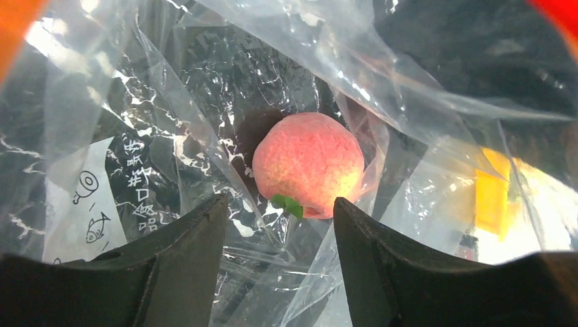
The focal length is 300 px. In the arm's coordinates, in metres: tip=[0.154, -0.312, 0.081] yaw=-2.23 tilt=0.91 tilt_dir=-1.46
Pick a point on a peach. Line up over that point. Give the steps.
Peach: pixel (307, 159)
Spot straight below the gripper: (212, 171)
Offset right in the image ≈ 0.037 m
Offset up in the image ≈ 0.011 m
Image right, in the arm's axes = (cos(yaw), sin(yaw)) = (cos(-2.23), sin(-2.23)) = (-0.612, -0.790)
Image up, in the arm's axes = (-sin(yaw), cos(yaw)) = (0.790, -0.612)
Move = offset right * image right + offset up * image up = 0.037 * (-0.612, -0.790) + 0.011 * (0.790, -0.612) = (-0.014, -0.036) m
New position = tip + move = (0.154, -0.312) + (-0.014, -0.036) = (0.140, -0.348) m
Distance to move = sqrt((-0.014)^2 + (-0.036)^2) = 0.039 m
Lined up before the move (within 0.02 m)? 0.039 >= 0.02, so no
